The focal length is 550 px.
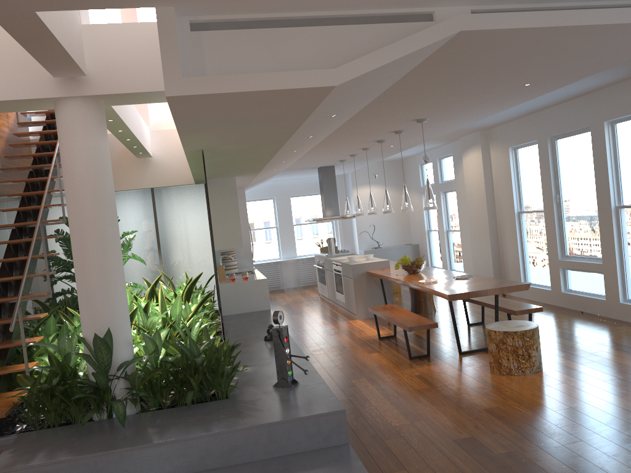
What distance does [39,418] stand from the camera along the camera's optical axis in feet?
11.9

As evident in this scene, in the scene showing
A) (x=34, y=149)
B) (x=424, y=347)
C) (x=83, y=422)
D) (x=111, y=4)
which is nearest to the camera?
(x=111, y=4)

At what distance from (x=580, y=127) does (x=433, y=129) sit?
5.93 feet

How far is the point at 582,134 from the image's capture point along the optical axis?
6849 millimetres

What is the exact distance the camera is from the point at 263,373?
4451 millimetres

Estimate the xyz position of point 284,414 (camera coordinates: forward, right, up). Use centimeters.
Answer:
(346, -20, -113)

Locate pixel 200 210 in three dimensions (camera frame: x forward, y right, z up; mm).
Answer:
(8133, -1710, 381)

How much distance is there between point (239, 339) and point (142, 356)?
229 cm

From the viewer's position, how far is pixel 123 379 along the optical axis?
3.81 metres

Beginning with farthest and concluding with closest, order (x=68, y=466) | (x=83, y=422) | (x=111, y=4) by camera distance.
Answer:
1. (x=83, y=422)
2. (x=68, y=466)
3. (x=111, y=4)

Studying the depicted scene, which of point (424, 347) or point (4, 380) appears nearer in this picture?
point (4, 380)

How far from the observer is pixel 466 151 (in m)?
9.45

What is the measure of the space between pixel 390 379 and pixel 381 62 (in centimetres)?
318

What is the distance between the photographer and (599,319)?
6583mm

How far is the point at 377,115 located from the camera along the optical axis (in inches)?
213

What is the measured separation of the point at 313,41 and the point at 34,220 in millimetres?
4046

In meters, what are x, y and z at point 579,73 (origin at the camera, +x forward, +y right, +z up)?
(4.46, 2.16, 1.33)

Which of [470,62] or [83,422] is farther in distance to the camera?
[470,62]

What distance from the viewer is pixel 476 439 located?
365cm

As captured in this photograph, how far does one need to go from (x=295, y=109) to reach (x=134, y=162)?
514cm

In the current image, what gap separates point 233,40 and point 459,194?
7923 millimetres

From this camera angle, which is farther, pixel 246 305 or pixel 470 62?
pixel 246 305

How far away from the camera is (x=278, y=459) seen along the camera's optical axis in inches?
131
